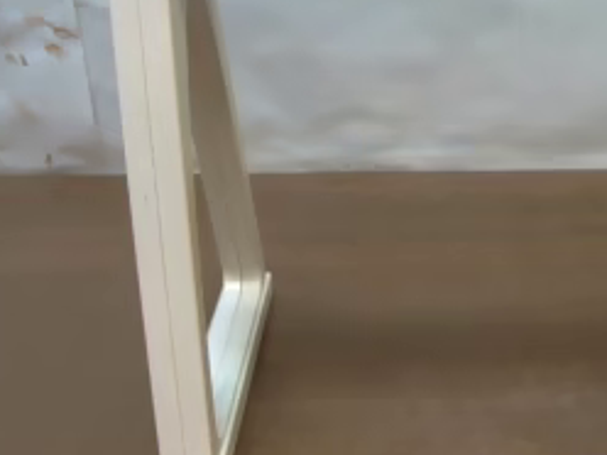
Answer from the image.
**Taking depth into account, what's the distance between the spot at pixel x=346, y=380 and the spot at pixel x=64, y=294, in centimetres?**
18.9 cm

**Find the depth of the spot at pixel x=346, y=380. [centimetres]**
40.9 cm

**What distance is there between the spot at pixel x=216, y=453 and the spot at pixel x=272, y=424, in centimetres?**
4.6 cm

